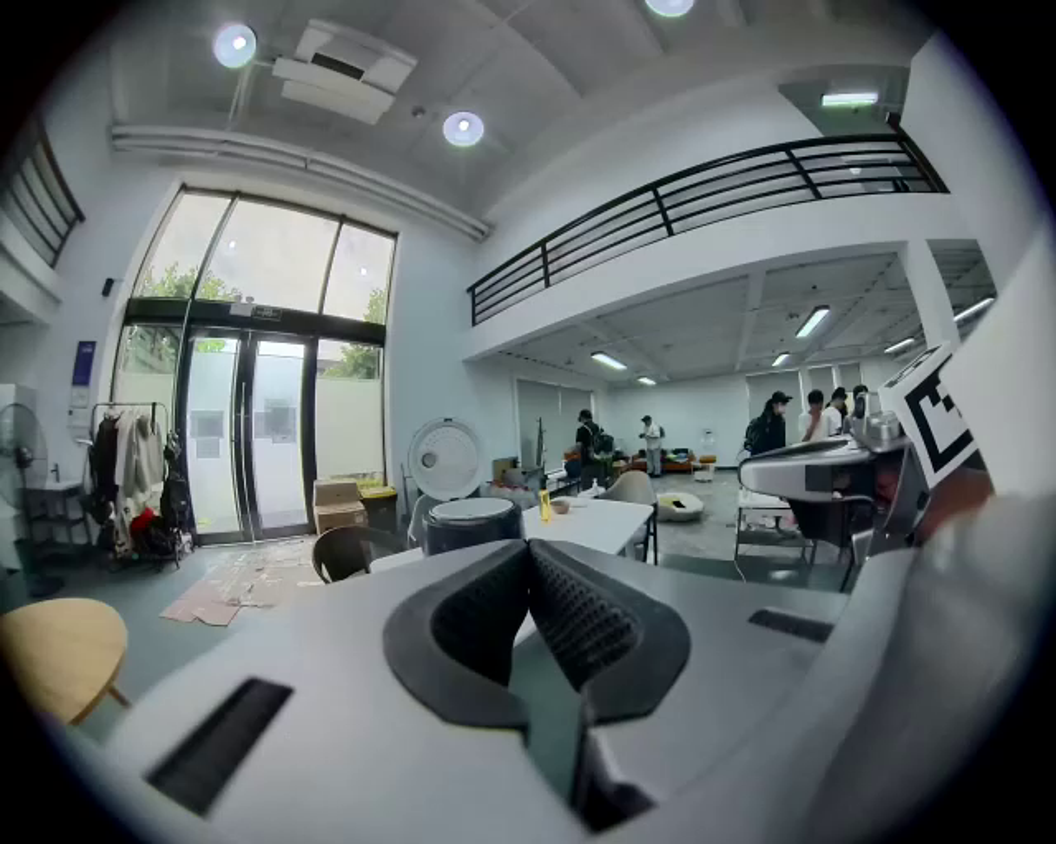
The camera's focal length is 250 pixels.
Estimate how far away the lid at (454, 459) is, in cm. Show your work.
True size ≈ 29.5 cm
Edges: (408, 459), (480, 459)
Size in the image = 480 - 408 = 72 px
Depth = focal length · true size / size in the image = 250 · 29.5 / 72 = 102.4 cm
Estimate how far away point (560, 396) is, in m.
7.861
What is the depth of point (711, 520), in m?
4.227
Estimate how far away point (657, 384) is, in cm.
896.4
